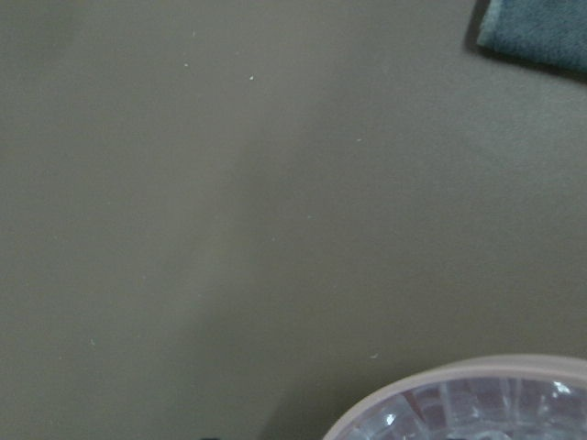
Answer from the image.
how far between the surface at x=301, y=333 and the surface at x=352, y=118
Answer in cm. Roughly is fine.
13

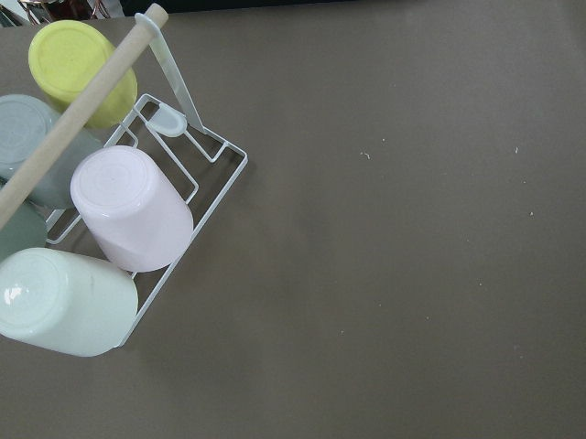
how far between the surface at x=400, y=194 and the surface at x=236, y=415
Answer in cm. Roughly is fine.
27

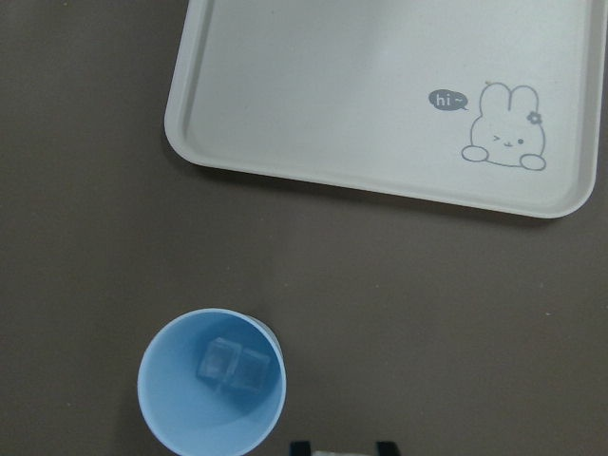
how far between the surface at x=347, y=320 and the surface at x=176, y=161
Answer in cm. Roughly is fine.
17

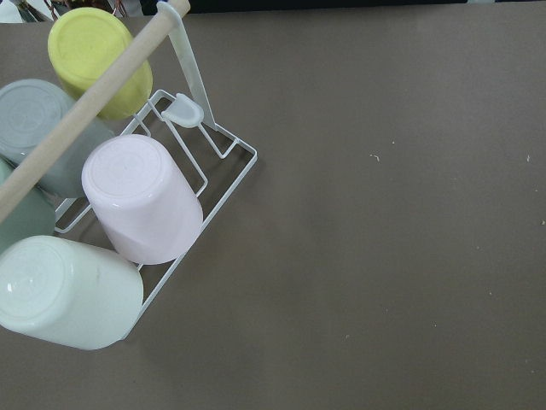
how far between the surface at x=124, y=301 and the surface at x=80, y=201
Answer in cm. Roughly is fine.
17

